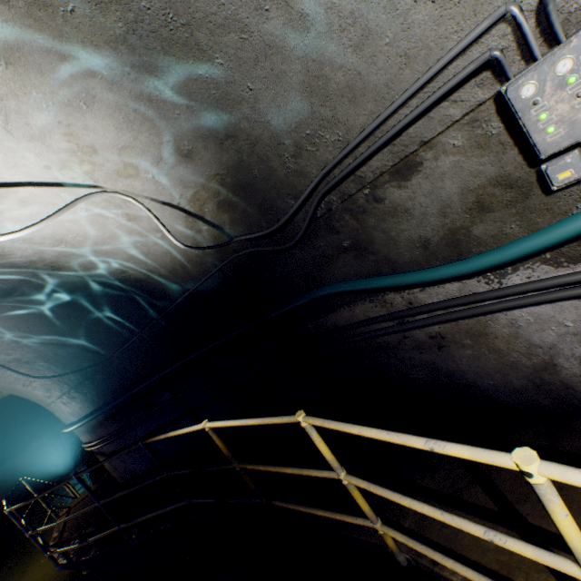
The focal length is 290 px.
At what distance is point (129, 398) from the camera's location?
16.9ft

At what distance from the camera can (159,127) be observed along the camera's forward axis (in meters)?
2.07

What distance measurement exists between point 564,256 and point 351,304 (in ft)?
5.30

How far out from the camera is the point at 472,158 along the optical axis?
1.68 m

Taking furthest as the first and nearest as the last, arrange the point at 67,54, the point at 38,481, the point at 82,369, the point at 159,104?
the point at 38,481 > the point at 82,369 > the point at 159,104 > the point at 67,54

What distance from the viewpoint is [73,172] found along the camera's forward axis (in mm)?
2314

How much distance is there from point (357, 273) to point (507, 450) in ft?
5.85

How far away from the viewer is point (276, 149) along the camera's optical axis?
2.17 meters

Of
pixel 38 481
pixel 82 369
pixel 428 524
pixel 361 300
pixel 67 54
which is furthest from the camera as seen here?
pixel 38 481

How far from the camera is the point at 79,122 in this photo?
1.94 metres

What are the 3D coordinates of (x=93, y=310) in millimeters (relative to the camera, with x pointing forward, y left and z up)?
(4246, 2873, -299)

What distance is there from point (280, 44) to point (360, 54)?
43 centimetres

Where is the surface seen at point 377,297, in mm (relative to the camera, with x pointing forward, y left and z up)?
(2738, -817, -64)

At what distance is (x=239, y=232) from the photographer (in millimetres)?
2986

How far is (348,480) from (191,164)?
2.60 meters

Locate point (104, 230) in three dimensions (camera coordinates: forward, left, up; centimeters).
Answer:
(306, 195, 64)

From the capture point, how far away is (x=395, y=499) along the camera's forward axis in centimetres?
159

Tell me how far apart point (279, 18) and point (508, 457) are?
6.90 feet

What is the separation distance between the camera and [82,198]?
95.5 inches

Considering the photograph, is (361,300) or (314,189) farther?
(361,300)

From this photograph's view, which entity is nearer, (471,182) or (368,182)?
(471,182)

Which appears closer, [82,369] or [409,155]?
[409,155]

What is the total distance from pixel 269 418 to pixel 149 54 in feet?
7.82
